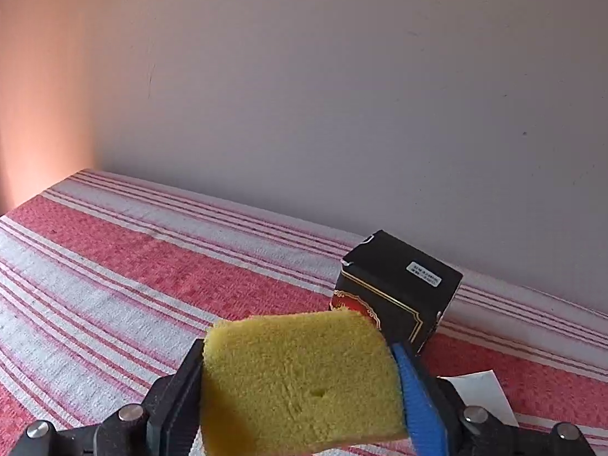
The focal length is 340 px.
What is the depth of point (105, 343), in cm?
17.6
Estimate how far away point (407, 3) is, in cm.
20.6
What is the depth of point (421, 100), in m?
0.247
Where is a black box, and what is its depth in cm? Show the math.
Pixel: (387, 280)
Opposite edges: (341, 262), (441, 316)
Size in pixels = √((441 − 341)² + (316 − 262)²) = 114 px
Real size ≈ 5.9 cm
Distance from the camera = focal length × real size / size in pixels = 340 × 5.9 / 114 = 17.6 cm
